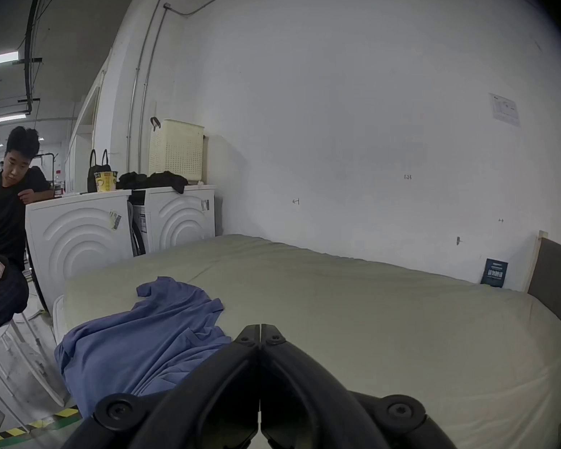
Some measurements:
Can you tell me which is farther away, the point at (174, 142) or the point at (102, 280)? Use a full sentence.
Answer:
Comparing the point at (174, 142) with the point at (102, 280), the object at greater depth is the point at (174, 142).
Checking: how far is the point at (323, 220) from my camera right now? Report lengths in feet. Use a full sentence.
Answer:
The distance from the camera to the point at (323, 220) is 3.9 feet.
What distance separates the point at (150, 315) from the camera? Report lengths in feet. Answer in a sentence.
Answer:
The distance from the camera to the point at (150, 315) comes out to 1.5 feet.
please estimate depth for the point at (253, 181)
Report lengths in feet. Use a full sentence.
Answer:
From where the picture was taken, the point at (253, 181) is about 4.6 feet away.
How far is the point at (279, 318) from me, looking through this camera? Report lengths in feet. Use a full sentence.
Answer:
From the viewpoint of this photo, the point at (279, 318) is 1.7 feet away.
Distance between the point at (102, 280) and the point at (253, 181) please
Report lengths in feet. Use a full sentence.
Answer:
From the point at (102, 280) to the point at (253, 181) it is 3.6 feet.
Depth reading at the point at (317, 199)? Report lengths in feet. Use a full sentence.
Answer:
In this image, the depth of the point at (317, 199) is roughly 3.9 feet.
